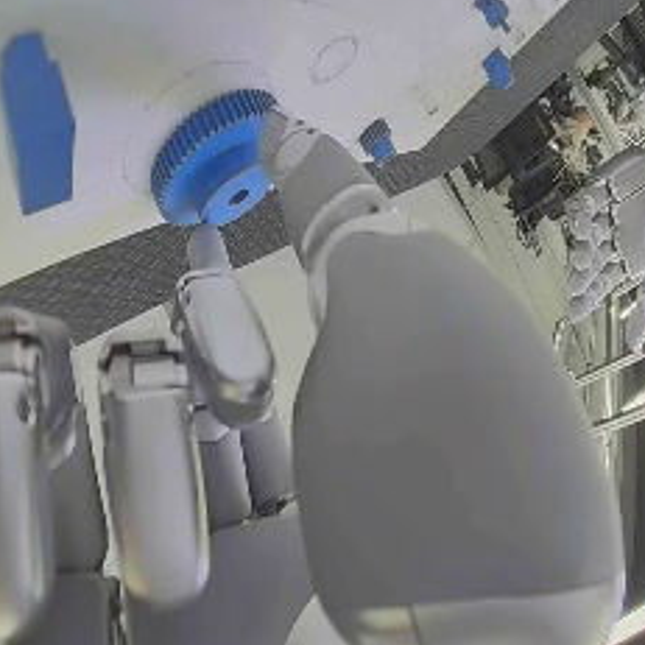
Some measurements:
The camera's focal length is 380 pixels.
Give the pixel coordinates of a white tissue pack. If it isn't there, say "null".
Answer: null
Which sits closer to the camera, the surface at (90, 177) or the surface at (4, 48), in this frame?
Answer: surface at (4, 48)
Do you see a small blue block anywhere? Answer yes or no.
Answer: yes
How long would a straight line from the surface at (269, 1) to the surface at (498, 65) be (metres)? No need to be exact.
Answer: 0.24
